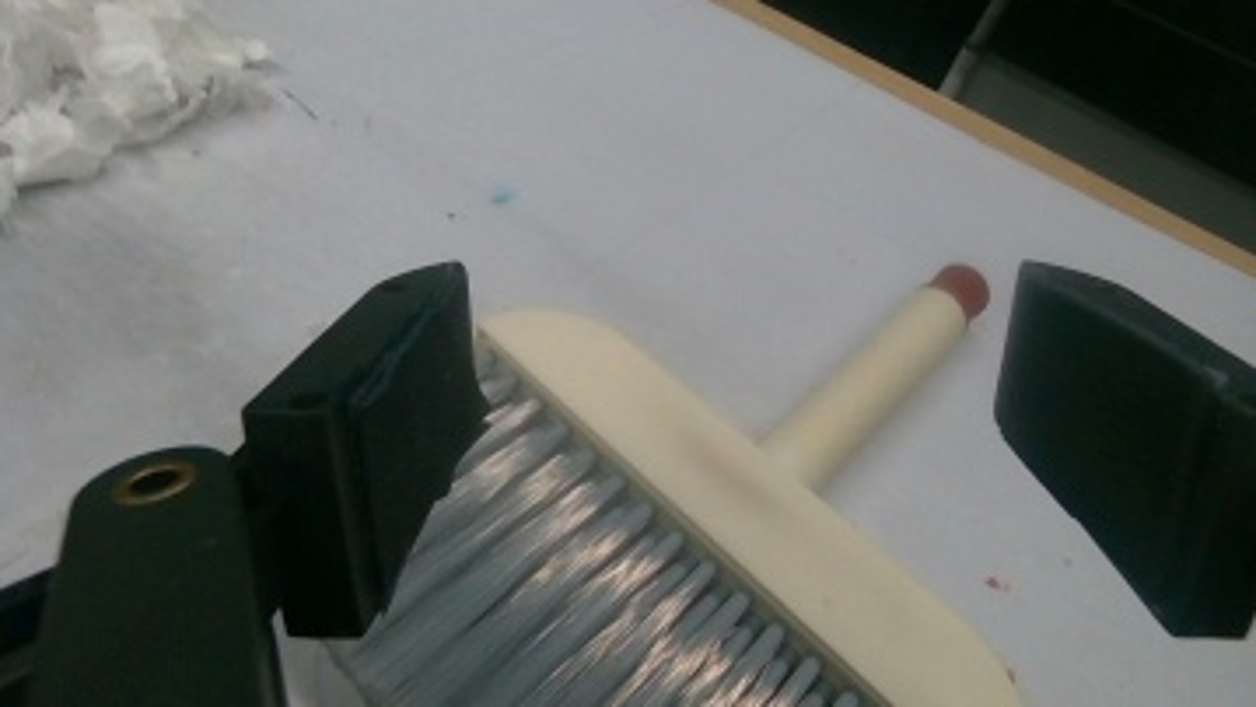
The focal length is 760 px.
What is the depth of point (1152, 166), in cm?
150.9
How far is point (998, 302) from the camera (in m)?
0.315
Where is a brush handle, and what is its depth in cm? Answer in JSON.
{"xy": [820, 435], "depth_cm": 22.9}
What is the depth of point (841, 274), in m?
0.300
